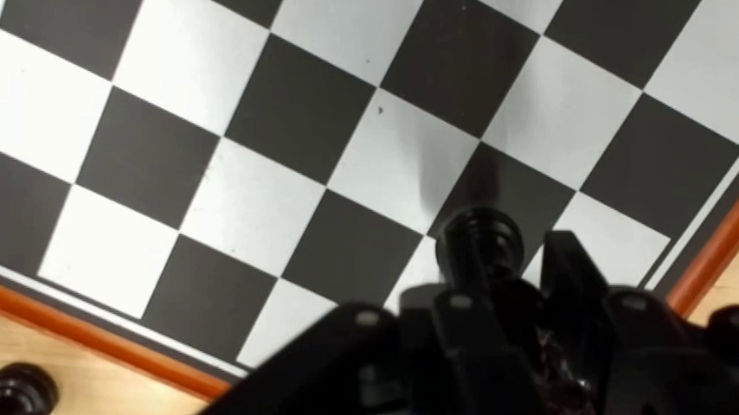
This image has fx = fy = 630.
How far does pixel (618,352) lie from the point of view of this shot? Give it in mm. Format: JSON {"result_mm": 113}
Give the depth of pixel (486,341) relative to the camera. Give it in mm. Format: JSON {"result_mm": 109}
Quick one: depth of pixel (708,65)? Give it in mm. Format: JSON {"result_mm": 204}
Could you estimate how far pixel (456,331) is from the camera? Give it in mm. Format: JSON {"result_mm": 116}
